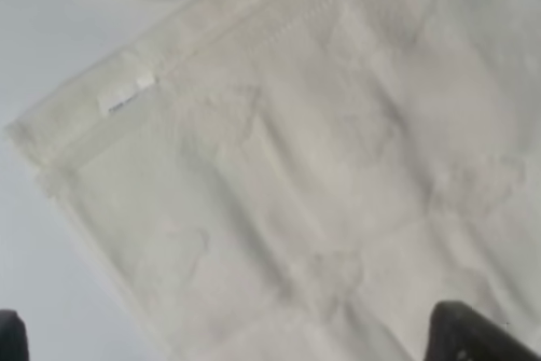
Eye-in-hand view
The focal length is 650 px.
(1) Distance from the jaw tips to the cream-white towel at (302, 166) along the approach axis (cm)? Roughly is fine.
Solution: 17
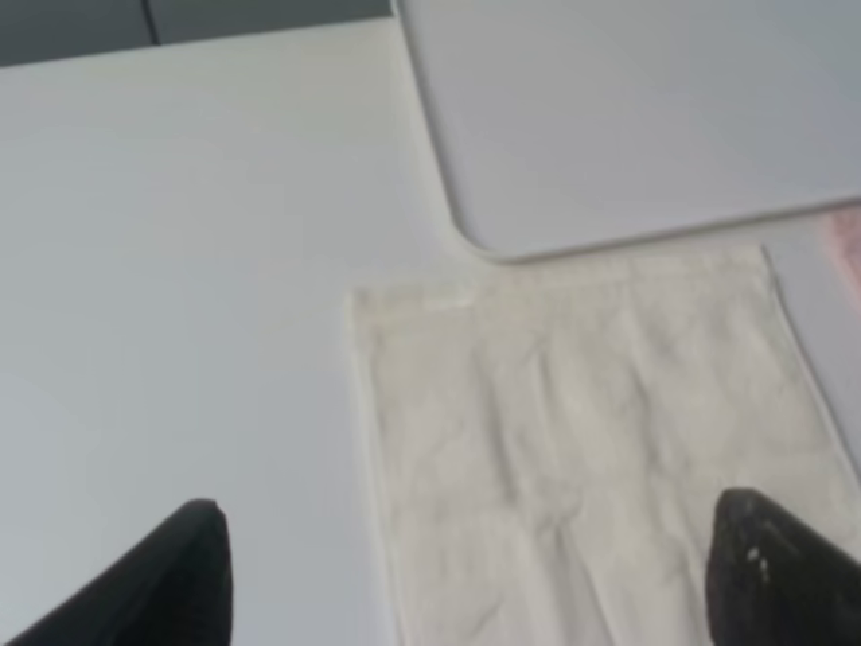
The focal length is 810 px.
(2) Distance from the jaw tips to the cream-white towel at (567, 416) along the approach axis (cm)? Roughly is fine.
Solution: 28
